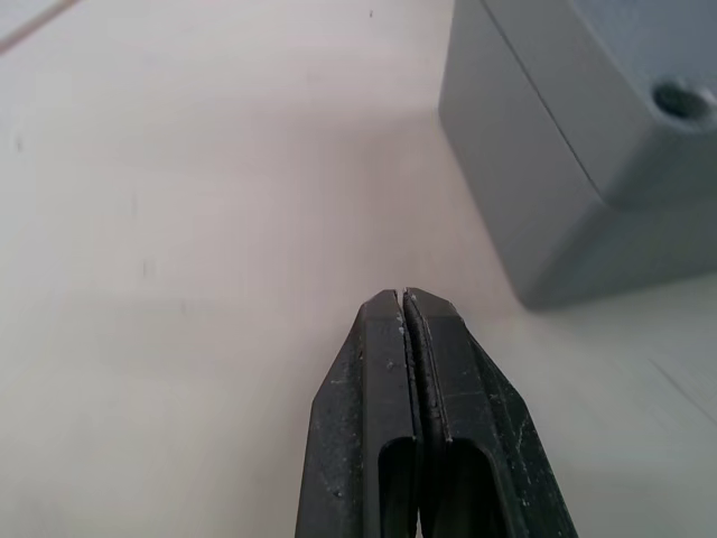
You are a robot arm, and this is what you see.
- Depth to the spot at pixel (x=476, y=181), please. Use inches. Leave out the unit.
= 5
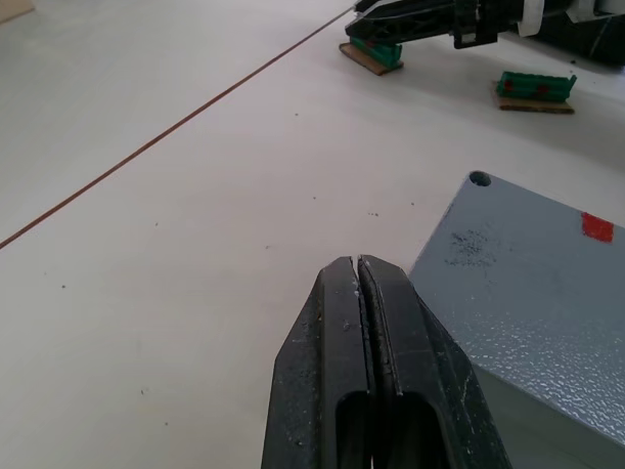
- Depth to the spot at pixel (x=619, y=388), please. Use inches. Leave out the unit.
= 4
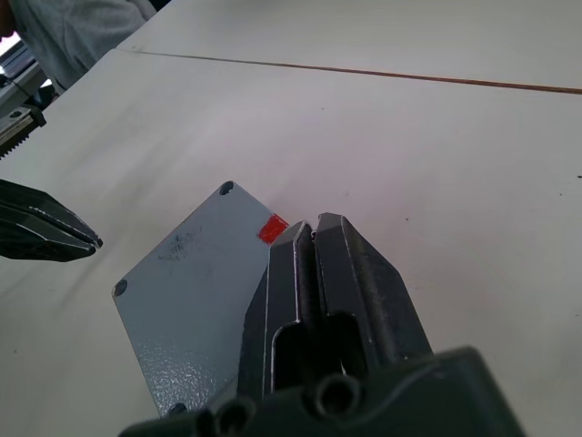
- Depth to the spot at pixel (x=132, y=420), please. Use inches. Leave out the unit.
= 5
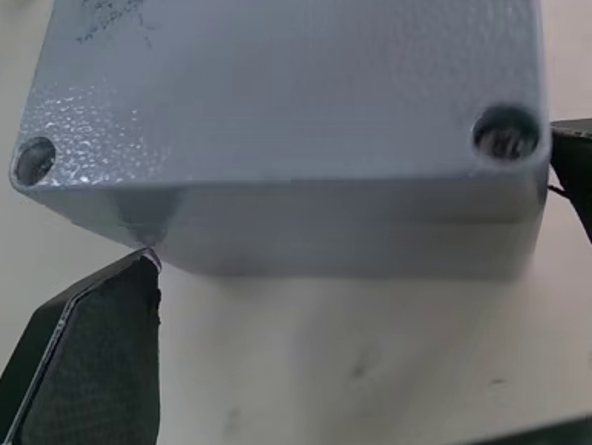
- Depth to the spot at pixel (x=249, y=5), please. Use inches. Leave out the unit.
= 3
